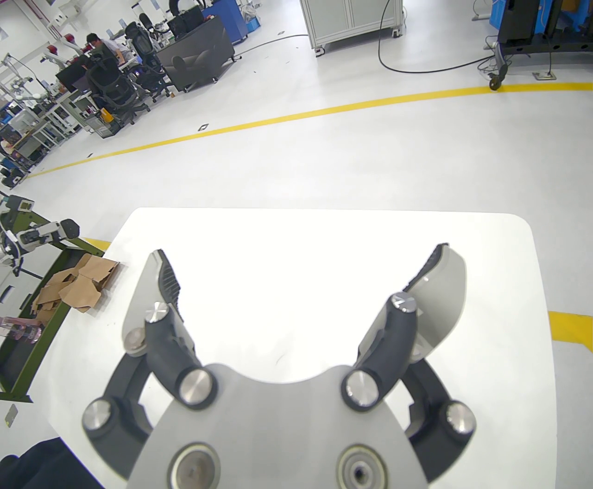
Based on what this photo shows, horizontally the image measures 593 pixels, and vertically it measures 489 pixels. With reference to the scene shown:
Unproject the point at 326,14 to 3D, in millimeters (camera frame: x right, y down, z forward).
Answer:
(403, -2206, 2052)

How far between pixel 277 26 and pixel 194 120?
2869mm

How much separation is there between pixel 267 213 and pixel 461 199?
0.999 m

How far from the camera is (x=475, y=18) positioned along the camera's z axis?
1.898 metres

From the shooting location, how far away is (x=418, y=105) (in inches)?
57.20

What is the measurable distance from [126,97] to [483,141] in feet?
14.311

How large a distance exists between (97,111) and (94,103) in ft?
0.401

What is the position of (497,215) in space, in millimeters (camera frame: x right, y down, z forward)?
(346, -32, 334)

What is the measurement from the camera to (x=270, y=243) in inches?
18.67

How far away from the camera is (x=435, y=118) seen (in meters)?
1.327

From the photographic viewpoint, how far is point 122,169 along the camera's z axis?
254.4 cm

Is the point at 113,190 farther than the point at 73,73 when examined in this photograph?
No

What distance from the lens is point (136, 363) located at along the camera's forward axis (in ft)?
0.248

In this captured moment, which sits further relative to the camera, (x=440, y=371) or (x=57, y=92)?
(x=57, y=92)

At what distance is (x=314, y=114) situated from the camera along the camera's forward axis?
1840 millimetres

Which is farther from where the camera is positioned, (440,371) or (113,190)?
(113,190)

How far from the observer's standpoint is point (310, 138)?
1.657 metres

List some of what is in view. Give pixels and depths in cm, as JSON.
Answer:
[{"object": "carton", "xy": [78, 285], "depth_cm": 56.8}]
